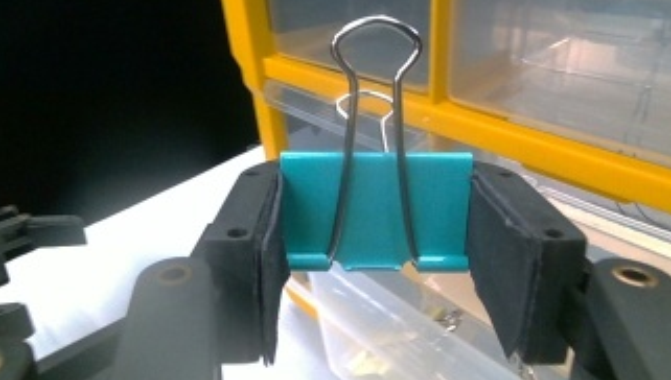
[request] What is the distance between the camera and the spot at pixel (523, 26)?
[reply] I'd say 16.0 centimeters.
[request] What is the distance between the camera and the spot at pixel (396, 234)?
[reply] I'd say 9.6 centimeters.
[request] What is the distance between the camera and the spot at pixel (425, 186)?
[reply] I'd say 9.5 centimeters.
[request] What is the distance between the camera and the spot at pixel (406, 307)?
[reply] I'd say 12.6 centimeters.
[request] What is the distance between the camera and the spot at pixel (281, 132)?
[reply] I'd say 29.8 centimeters.
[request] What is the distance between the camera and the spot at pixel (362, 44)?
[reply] I'd say 22.6 centimeters.
